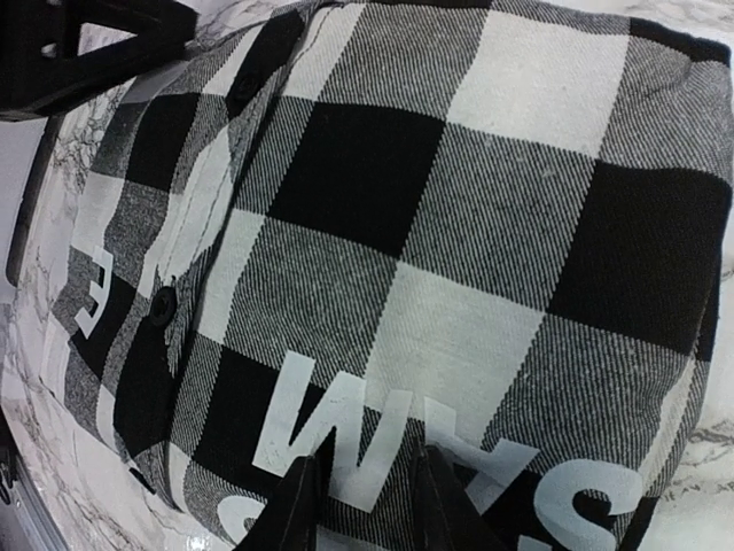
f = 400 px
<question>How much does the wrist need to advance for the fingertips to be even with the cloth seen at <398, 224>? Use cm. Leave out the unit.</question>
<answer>2.7</answer>
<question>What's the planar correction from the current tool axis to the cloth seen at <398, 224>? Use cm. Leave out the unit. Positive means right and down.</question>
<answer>(0.9, -5.7)</answer>
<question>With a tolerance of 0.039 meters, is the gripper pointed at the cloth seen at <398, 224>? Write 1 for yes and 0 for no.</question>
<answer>0</answer>
